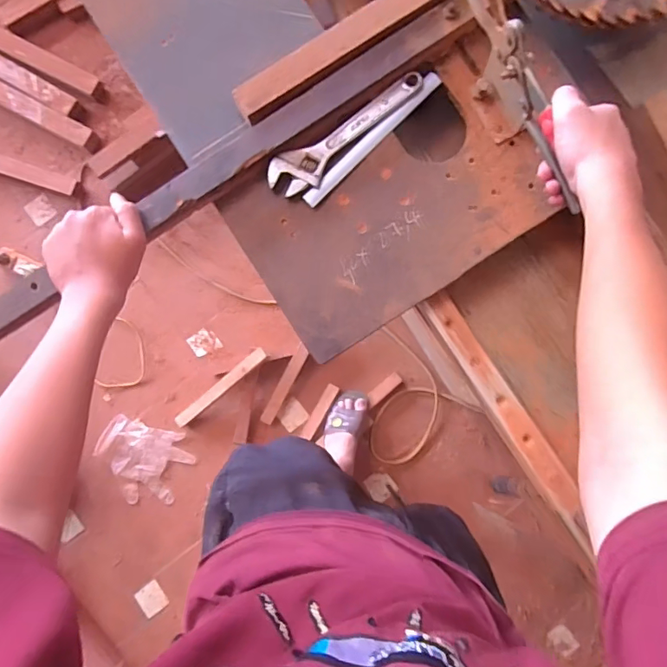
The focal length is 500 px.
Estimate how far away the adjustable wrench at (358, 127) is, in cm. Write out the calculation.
Opposite edges: (285, 197), (417, 72)
Real size across the view ≈ 19.5 cm
Size in pixels = √((417 − 285)² + (197 − 72)²) = 182 px
Depth = focal length × real size / size in pixels = 500 × 19.5 / 182 = 53.6 cm
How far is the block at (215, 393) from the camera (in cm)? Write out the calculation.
Opposite edges: (176, 425), (264, 350)
Real size across the view ≈ 30.3 cm
Size in pixels = √((264 − 176)² + (425 − 350)²) = 116 px
Depth = focal length × real size / size in pixels = 500 × 30.3 / 116 = 130.6 cm
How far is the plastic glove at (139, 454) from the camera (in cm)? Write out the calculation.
Opposite edges: (95, 455), (194, 455)
Real size across the view ≈ 27.1 cm
Size in pixels = 194 − 95 = 99 px
Depth = focal length × real size / size in pixels = 500 × 27.1 / 99 = 136.9 cm
